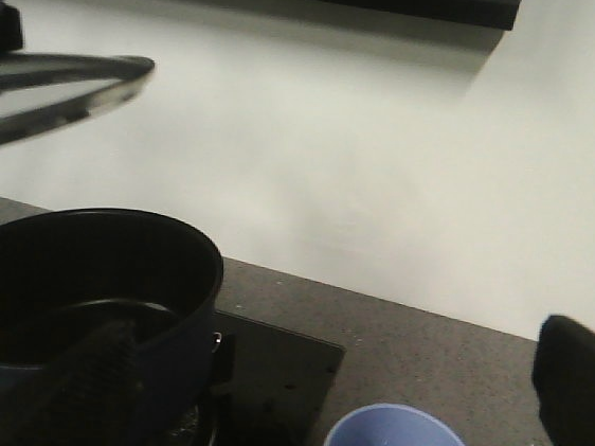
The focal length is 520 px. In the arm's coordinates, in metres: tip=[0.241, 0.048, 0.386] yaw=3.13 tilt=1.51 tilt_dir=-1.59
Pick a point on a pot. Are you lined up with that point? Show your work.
Pot: pixel (80, 270)
Where the gripper would land if lowered straight down: below the picture
Offset right in the picture ≈ -0.185 m
Offset up in the picture ≈ 0.253 m
Picture right, in the arm's axes = (cos(yaw), sin(yaw)) = (cos(3.13), sin(3.13)) = (-1.000, 0.012)
Picture up, in the arm's axes = (-sin(yaw), cos(yaw)) = (-0.012, -1.000)
Move = offset right * picture right + offset up * picture up = -0.185 * (-1.000, 0.012) + 0.253 * (-0.012, -1.000) = (0.182, -0.255) m
Goal = tip + move = (0.241, 0.048) + (0.182, -0.255) = (0.423, -0.207) m
Length of the move = sqrt(0.182^2 + (-0.255)^2) = 0.313 m
Lined up (within 0.02 m)? 0.313 >= 0.02, so no
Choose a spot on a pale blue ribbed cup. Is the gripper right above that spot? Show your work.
Pale blue ribbed cup: pixel (382, 442)
Where the gripper would land if lowered straight down: below the picture
Offset right in the picture ≈ 0.038 m
Offset up in the picture ≈ 0.137 m
Picture right, in the arm's axes = (cos(yaw), sin(yaw)) = (cos(3.13), sin(3.13)) = (-1.000, 0.012)
Picture up, in the arm's axes = (-sin(yaw), cos(yaw)) = (-0.012, -1.000)
Move = offset right * picture right + offset up * picture up = 0.038 * (-1.000, 0.012) + 0.137 * (-0.012, -1.000) = (-0.040, -0.137) m
Goal = tip + move = (0.241, 0.048) + (-0.040, -0.137) = (0.201, -0.089) m
Length of the move = sqrt((-0.040)^2 + (-0.137)^2) = 0.143 m
Lined up (within 0.02 m)? 0.143 >= 0.02, so no
